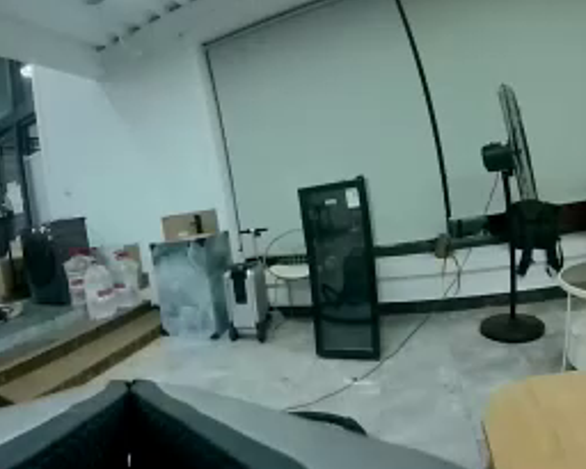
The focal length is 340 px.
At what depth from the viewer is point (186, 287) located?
2737mm

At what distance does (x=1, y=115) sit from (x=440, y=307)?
21.377 feet

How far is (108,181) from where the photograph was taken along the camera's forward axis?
11.171 feet

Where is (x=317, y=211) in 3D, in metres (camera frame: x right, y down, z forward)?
(0.146, -0.137, 2.213)

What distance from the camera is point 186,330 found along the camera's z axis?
278.3 centimetres

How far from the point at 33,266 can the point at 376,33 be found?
4030mm

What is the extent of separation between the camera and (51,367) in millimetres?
1870

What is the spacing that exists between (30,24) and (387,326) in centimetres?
396.4

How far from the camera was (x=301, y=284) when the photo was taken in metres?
3.108

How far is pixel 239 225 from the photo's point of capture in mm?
3426

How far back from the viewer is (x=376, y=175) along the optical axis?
3.126 metres

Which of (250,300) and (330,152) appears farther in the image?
(330,152)

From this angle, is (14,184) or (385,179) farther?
(14,184)

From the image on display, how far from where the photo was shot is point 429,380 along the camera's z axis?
6.363 feet

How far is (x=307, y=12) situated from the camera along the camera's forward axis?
2997 millimetres

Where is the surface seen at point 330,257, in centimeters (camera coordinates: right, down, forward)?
(22.8, 13.7, 223.7)

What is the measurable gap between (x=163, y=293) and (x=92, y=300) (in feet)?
2.214

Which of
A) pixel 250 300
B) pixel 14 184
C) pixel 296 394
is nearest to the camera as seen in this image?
pixel 296 394

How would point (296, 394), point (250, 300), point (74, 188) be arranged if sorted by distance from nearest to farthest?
point (296, 394) → point (250, 300) → point (74, 188)

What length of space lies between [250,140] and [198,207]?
817 millimetres

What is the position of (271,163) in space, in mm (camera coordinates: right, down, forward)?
(-183, -657, 3282)

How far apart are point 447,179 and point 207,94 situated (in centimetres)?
223.0

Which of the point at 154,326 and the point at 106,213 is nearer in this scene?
the point at 154,326
